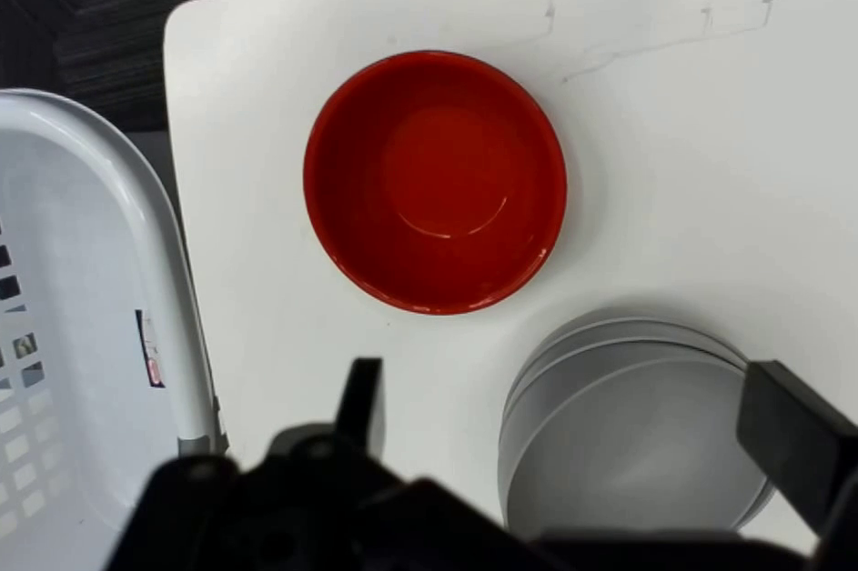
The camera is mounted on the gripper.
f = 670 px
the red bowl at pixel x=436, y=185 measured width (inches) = 6
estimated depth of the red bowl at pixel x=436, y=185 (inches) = 18
